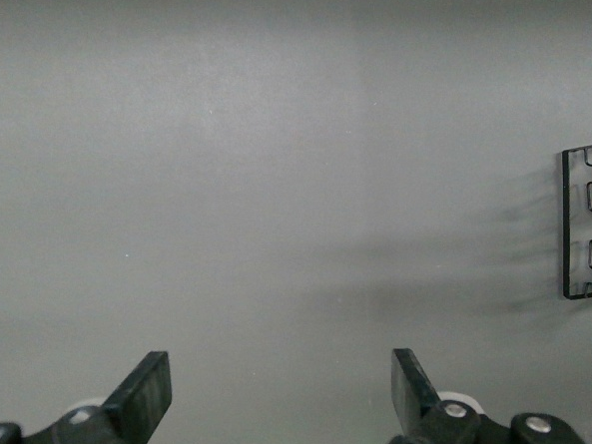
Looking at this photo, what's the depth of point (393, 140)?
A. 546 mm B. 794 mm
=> A
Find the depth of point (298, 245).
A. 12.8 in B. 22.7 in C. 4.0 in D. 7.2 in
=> B
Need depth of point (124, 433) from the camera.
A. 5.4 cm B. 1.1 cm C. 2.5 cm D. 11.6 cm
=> D
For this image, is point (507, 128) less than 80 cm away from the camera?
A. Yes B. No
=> A
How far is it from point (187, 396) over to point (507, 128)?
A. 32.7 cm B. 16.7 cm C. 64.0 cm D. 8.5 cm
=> C
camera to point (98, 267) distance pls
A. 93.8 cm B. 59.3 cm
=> B
